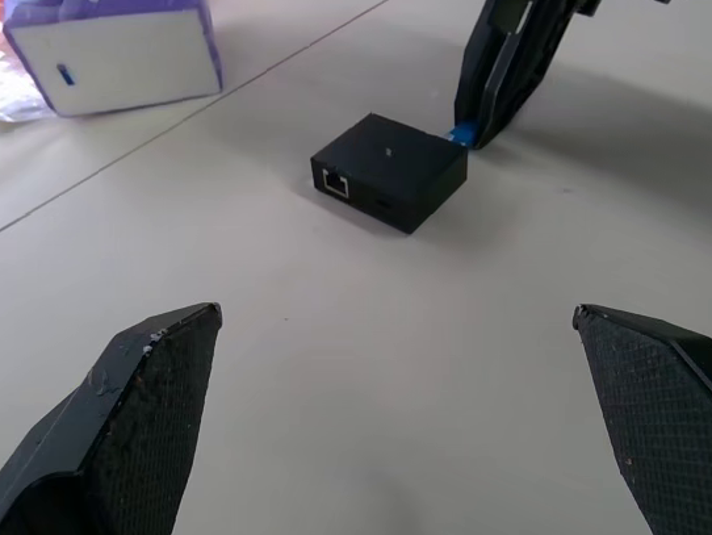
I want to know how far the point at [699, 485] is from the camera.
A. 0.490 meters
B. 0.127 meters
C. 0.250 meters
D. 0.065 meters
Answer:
D
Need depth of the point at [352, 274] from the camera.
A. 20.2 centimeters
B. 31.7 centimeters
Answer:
A
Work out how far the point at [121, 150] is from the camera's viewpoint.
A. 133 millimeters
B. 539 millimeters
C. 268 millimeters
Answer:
C
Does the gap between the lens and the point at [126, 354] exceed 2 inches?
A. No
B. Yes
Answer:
B
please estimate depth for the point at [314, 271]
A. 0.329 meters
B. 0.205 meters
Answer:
B
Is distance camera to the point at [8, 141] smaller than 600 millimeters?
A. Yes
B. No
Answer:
A
